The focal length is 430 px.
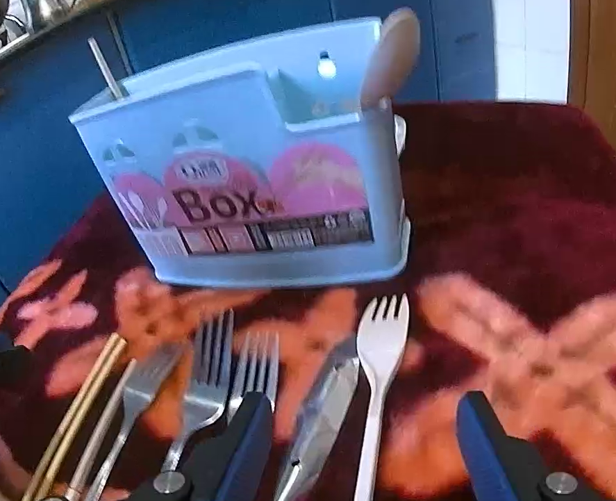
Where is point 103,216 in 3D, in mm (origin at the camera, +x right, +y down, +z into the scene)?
(-228, -42, 434)

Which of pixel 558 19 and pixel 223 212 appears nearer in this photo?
pixel 223 212

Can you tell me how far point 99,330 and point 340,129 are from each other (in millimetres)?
215

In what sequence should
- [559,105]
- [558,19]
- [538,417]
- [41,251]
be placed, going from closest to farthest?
[538,417]
[559,105]
[41,251]
[558,19]

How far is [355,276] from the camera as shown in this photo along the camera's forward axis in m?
0.261

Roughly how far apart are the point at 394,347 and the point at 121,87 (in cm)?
25.5

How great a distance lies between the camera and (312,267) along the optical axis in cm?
26.3

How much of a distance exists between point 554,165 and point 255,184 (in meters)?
0.249

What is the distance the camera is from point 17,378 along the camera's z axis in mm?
188

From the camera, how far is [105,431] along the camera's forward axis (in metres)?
0.206

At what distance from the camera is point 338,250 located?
0.824ft

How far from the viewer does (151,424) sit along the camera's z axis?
20.4 cm

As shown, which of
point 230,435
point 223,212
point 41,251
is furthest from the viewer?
point 41,251

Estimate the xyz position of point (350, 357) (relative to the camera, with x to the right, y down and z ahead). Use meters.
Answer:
(0.021, 0.054, 0.210)

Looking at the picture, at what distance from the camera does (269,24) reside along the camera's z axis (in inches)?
31.03

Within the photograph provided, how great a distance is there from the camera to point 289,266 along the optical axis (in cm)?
26.8

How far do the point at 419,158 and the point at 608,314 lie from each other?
215mm

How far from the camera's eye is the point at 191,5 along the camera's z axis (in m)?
0.666

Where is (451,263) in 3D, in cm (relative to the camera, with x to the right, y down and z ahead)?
(8.8, 0.7, 25.2)

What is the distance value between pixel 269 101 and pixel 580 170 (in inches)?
10.32

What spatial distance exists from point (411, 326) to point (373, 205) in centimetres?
6.8

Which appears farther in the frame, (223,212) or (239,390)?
(223,212)

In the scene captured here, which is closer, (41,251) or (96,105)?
(96,105)
